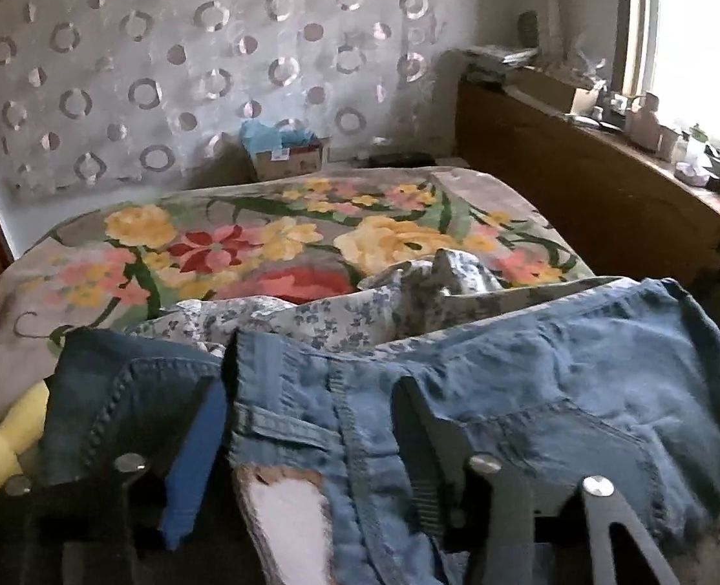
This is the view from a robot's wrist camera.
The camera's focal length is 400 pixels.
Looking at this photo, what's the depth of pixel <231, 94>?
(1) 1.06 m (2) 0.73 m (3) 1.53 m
(3)

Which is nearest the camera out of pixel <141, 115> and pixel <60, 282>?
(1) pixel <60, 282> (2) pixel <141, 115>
(1)

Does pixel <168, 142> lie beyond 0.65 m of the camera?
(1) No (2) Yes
(2)

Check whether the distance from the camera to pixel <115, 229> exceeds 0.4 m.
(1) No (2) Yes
(2)

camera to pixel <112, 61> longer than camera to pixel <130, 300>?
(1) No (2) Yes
(2)

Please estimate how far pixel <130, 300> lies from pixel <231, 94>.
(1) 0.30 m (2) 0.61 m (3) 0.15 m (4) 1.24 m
(4)

